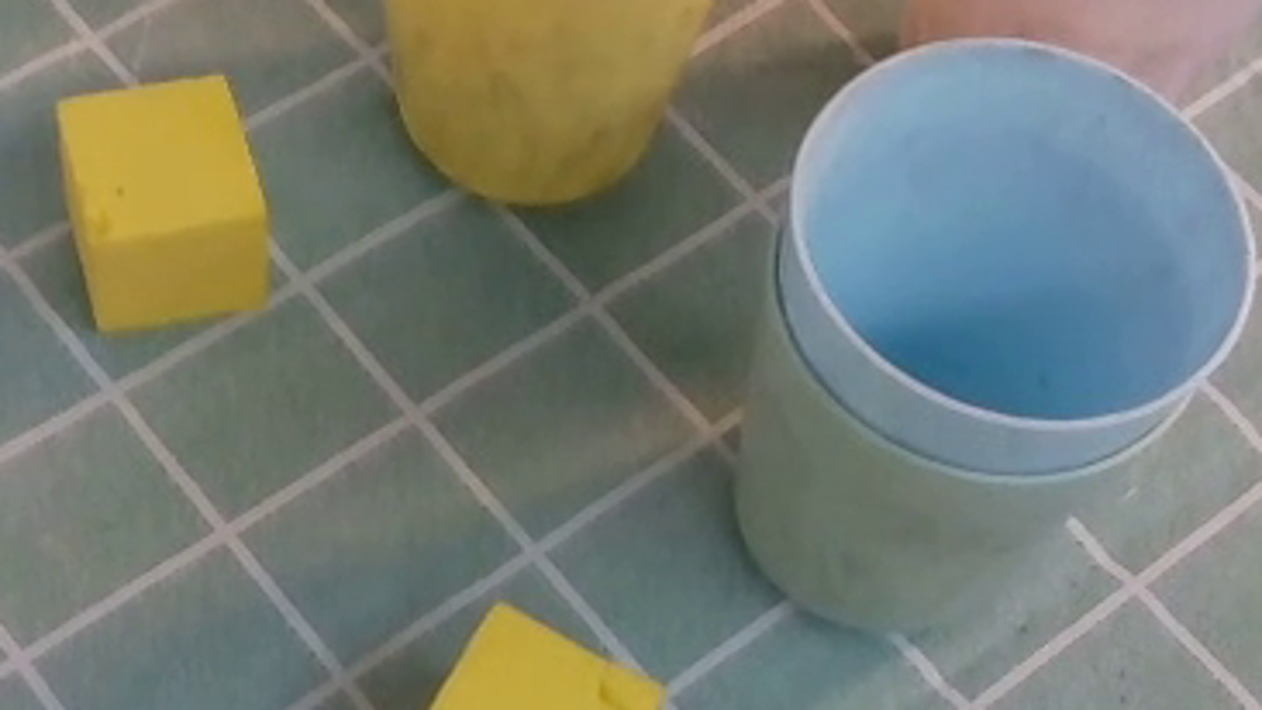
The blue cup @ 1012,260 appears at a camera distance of 394 millimetres.
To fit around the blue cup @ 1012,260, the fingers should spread 77 millimetres.
